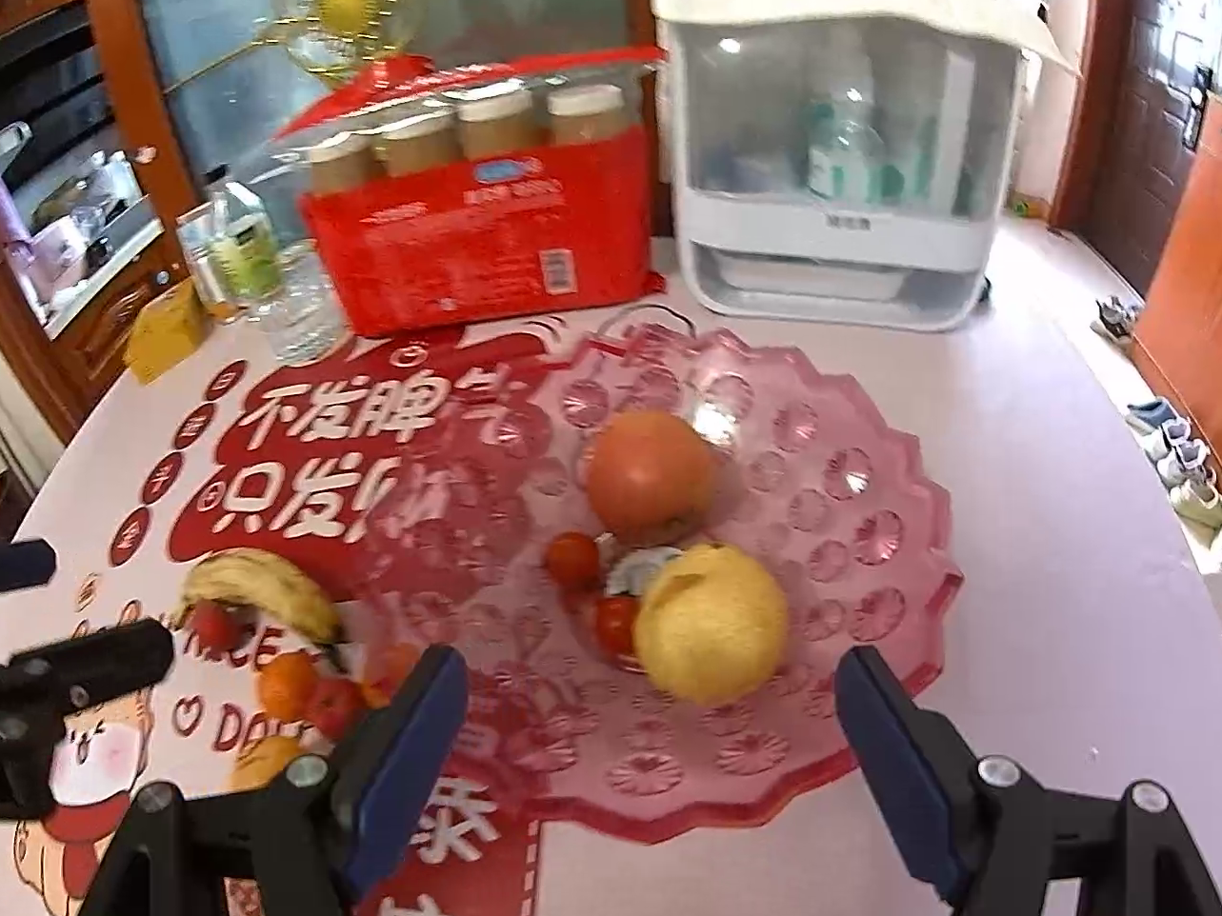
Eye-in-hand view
- Estimate depth: the white appliance at (847, 92). No need to be exact.
- 317 millimetres
- Give me the range from the camera to the yellow box. No need to be exact.
- 506 millimetres
- In this picture, how far from the camera is the large orange-brown fruit at (651, 483)? No need to be exact.
- 285 millimetres
